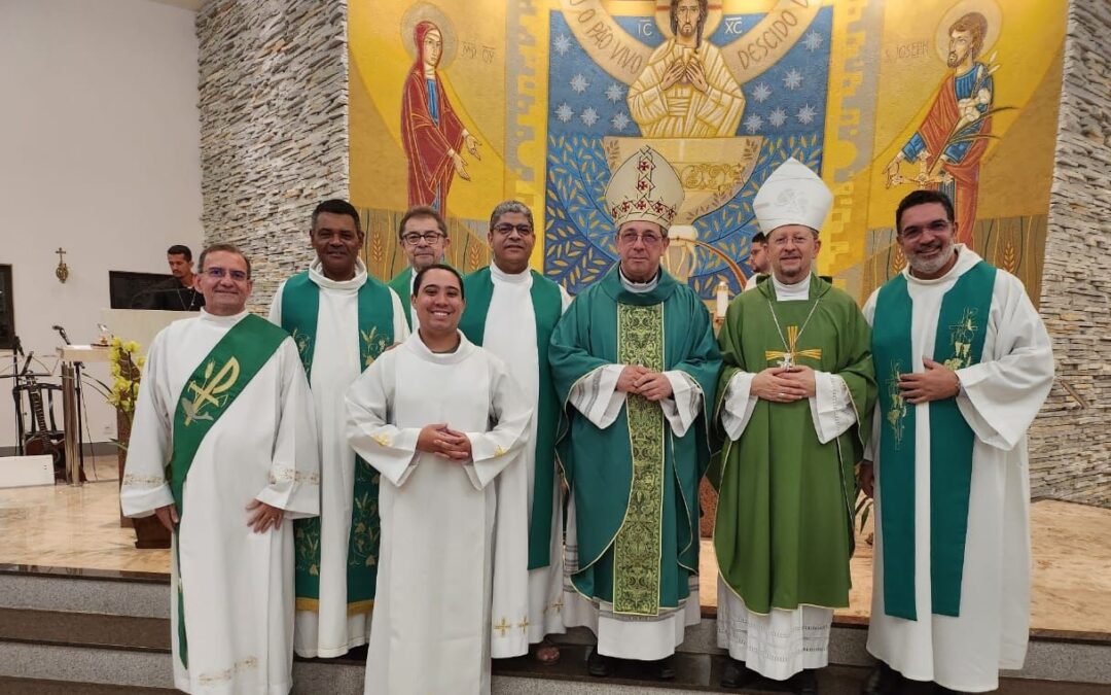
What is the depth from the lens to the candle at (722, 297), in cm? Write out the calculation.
Edge pixels: (723, 280), (720, 318)
Physical size across the line of sight ≈ 34.8 cm
Size in the image = sqrt((723 - 720)^2 + (318 - 280)^2) = 38 px
Focal length ≈ 620 px
Distance = focal length * physical size / size in the image = 620 * 34.8 / 38 = 567.8 cm
